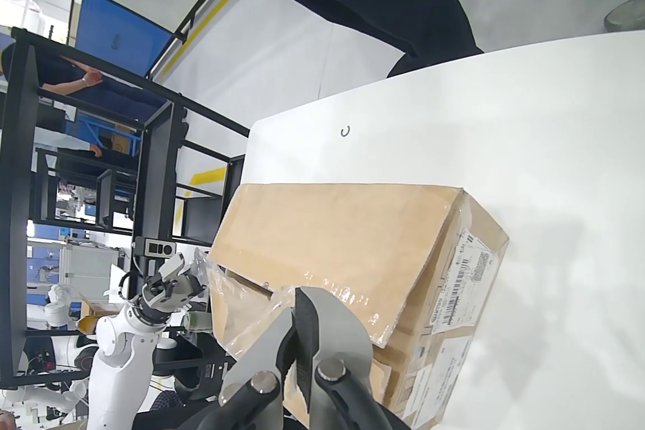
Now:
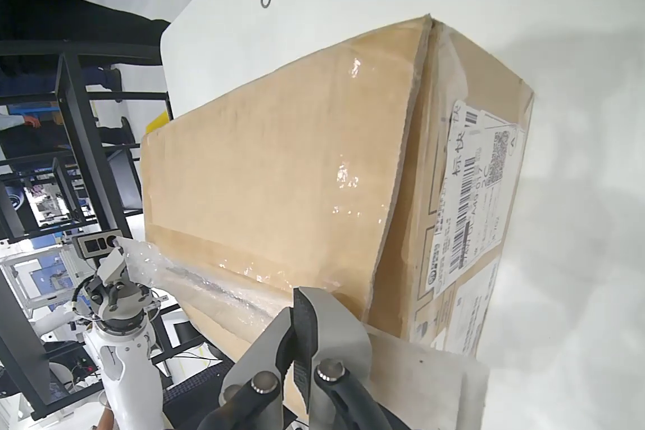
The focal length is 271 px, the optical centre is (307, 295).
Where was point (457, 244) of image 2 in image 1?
[449, 306]
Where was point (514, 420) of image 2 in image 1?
out of view
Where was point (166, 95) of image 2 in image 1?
[231, 159]
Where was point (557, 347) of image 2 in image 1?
[505, 416]
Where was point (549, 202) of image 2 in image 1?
[507, 307]
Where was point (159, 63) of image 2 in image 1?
[241, 136]
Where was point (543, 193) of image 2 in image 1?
[504, 301]
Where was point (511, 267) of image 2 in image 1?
[478, 348]
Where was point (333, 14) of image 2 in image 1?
[392, 158]
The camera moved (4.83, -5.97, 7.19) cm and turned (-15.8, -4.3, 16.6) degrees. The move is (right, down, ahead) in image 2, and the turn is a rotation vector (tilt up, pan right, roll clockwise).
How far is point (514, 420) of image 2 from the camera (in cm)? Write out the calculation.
Match in image 1: out of view, so can't triangulate
Depth by eye ≈ 25.7 cm
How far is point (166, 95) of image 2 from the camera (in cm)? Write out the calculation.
Match in image 1: (231, 159)
Lens distortion: too large to triangulate
Depth by eye ≈ 91.7 cm
